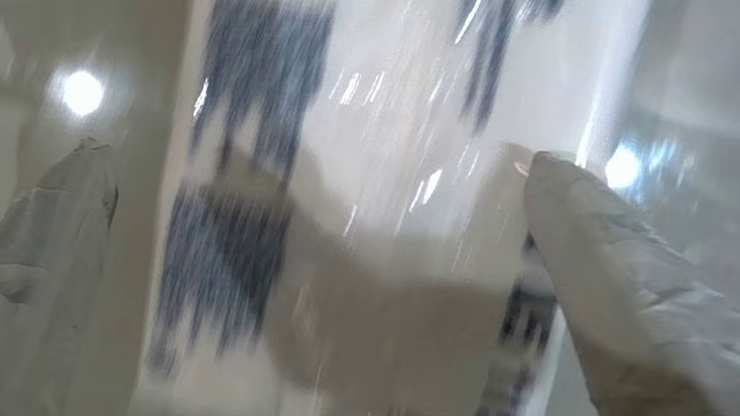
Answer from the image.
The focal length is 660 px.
the spot at (117,19) depth (from camera) ... 8.1 inches
the spot at (667,139) z distance from camera ... 8.5 inches
point-to-point distance the spot at (67,79)–the spot at (113,47) ... 0.8 inches
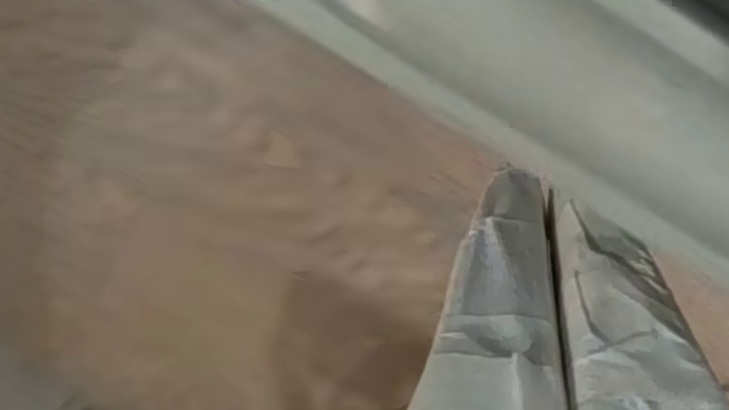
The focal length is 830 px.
the spot at (74,245) depth (from camera) ... 33.5 inches
the spot at (294,243) z distance from camera ... 31.1 inches
point-to-point distance the spot at (176,404)–the spot at (74,245) ... 7.5 inches
